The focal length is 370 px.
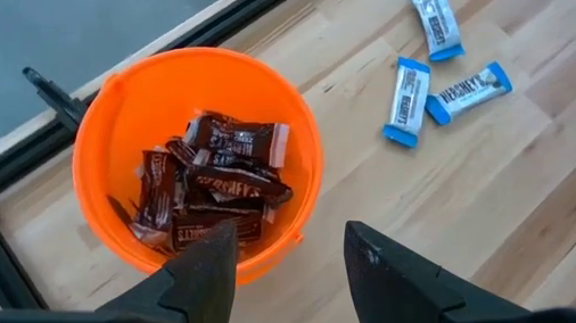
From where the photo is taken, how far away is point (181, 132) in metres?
0.290

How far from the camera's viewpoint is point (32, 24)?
52.84 inches

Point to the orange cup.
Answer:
(196, 162)

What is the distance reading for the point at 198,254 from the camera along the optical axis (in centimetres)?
7.8

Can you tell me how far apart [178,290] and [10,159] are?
32.5cm

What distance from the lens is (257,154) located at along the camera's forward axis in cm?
26.2

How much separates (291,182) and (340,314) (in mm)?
123

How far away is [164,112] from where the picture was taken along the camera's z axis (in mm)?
271

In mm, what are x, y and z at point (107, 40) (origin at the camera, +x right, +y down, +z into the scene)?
(-680, -456, 1349)

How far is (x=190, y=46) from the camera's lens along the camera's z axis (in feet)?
1.168

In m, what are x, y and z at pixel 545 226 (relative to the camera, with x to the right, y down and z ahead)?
(0.234, 0.060, 0.349)

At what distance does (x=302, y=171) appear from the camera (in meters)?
0.251

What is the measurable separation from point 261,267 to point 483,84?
30.5cm

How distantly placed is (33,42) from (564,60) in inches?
61.93

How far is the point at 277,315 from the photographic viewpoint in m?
0.298

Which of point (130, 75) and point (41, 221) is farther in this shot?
point (41, 221)

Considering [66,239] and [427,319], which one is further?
[66,239]

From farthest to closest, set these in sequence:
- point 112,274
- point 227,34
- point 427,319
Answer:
point 227,34, point 112,274, point 427,319
